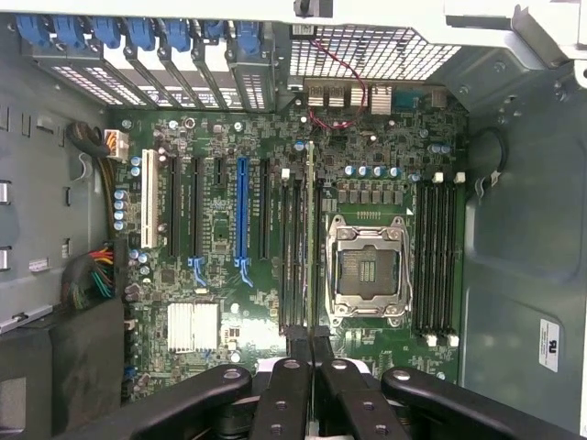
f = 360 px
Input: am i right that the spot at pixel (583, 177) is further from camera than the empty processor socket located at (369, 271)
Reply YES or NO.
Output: NO
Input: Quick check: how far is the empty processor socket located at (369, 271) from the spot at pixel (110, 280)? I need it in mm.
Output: 227 millimeters
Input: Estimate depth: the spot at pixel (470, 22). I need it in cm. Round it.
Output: 20 centimeters
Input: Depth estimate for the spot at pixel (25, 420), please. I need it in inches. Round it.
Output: 8 inches
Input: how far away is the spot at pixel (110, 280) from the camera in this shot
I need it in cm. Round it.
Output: 31 centimeters
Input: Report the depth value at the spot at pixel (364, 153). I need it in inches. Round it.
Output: 13 inches
